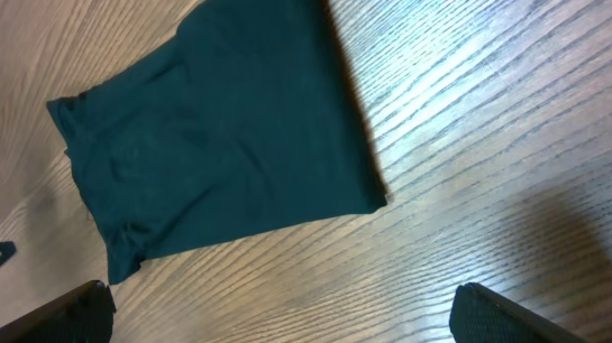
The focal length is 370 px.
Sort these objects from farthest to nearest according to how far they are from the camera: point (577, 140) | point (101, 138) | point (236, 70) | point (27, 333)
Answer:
point (101, 138) > point (236, 70) > point (577, 140) > point (27, 333)

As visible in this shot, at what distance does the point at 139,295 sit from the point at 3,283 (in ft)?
1.180

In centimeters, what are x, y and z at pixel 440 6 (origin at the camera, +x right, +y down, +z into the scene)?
(8.6, -10.6, 23.6)

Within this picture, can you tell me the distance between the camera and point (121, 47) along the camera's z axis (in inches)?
14.34

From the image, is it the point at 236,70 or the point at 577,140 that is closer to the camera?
the point at 577,140

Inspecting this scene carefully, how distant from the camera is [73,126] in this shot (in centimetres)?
37.9

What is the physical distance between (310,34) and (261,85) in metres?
0.056

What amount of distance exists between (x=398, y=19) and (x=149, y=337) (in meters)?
0.438

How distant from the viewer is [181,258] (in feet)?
1.257

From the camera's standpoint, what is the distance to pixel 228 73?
0.288 metres

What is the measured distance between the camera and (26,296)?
0.561 metres

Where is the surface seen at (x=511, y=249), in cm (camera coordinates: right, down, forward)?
(13.3, 5.1, 24.5)

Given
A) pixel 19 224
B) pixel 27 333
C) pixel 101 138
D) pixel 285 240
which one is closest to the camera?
pixel 27 333

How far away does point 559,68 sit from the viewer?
0.710 feet

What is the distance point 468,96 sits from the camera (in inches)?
9.40

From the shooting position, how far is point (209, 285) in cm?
37.1

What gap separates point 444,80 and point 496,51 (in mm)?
33

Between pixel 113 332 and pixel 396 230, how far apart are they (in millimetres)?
410

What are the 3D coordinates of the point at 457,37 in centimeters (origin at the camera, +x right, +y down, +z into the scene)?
(9.6, -8.5, 23.5)

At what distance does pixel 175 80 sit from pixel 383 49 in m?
0.183

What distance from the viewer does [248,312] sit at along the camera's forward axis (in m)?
0.355

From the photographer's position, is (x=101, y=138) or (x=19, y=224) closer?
(x=101, y=138)

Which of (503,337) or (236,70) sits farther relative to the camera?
(236,70)
